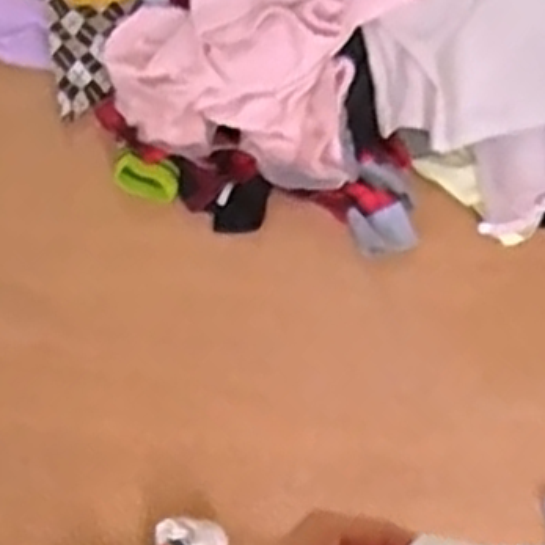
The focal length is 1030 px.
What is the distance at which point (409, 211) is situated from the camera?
108.1cm

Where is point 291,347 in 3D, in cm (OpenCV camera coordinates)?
(1.9, 7.6, 103.3)

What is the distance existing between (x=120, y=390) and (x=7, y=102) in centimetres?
36.9

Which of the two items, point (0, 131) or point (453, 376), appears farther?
point (0, 131)

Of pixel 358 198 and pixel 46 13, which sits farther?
pixel 46 13

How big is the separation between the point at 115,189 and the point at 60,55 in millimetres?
168

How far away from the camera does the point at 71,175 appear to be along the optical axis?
1.13 metres

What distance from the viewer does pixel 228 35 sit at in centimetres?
110.0

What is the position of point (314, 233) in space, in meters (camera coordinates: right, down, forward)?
(0.044, -0.040, 1.075)

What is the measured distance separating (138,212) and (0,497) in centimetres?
33.6

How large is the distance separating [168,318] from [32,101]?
0.990 ft

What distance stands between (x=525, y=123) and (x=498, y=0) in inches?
4.86

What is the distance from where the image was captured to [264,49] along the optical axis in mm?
1080

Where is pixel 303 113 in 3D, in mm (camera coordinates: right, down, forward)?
(32, -161, 1078)

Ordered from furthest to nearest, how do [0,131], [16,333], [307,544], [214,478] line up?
[0,131] → [16,333] → [214,478] → [307,544]

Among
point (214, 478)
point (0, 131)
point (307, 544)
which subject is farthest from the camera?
point (0, 131)

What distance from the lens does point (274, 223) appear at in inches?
42.68

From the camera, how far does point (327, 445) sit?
3.137 feet

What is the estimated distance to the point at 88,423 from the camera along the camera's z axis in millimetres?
981

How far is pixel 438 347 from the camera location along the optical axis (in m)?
1.01

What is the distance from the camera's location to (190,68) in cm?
110.1

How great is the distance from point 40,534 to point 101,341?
0.22m

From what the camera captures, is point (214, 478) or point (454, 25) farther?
point (454, 25)
